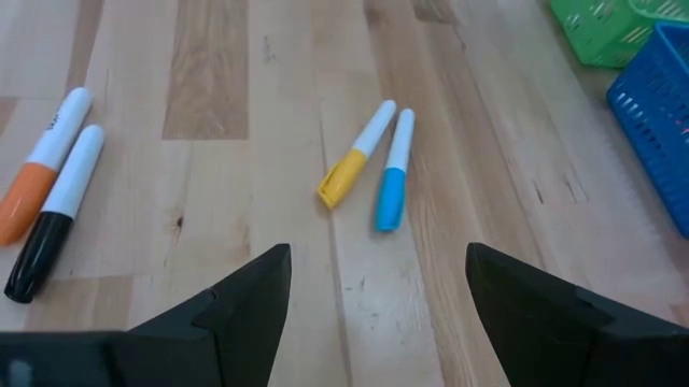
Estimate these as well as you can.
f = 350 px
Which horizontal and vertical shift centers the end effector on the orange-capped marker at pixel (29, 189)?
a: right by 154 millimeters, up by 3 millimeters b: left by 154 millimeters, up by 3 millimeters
b

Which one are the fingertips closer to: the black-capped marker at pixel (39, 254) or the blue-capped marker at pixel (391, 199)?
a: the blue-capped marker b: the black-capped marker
a

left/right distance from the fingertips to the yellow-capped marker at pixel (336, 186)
left by 16 millimeters

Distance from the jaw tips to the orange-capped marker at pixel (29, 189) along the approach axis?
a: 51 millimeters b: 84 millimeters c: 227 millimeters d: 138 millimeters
a

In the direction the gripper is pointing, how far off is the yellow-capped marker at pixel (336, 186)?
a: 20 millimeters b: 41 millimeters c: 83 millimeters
c

